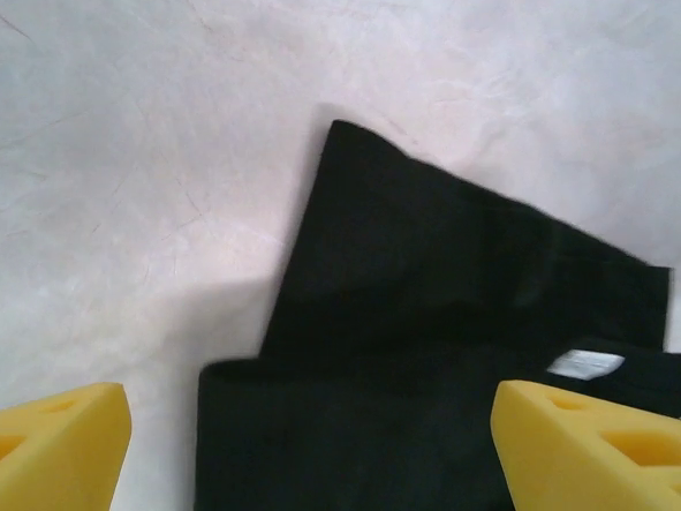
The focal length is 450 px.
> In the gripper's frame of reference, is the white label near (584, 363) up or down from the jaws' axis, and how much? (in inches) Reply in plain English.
The gripper should go 2.6 in down.
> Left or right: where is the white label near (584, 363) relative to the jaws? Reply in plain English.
My answer: right.
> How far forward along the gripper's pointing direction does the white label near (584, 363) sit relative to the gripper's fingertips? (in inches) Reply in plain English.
Approximately 3.4 in.
